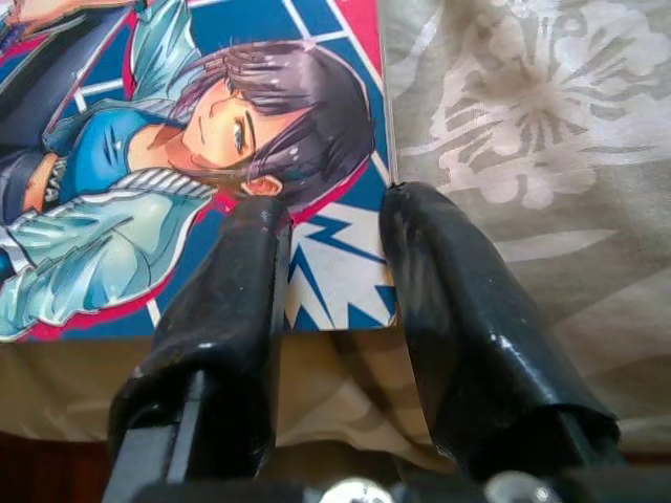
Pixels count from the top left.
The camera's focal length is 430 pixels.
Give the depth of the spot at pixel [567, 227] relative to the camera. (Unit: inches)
4.1 in
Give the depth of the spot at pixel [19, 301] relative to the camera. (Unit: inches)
4.7 in
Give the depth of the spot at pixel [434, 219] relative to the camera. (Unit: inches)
3.7 in
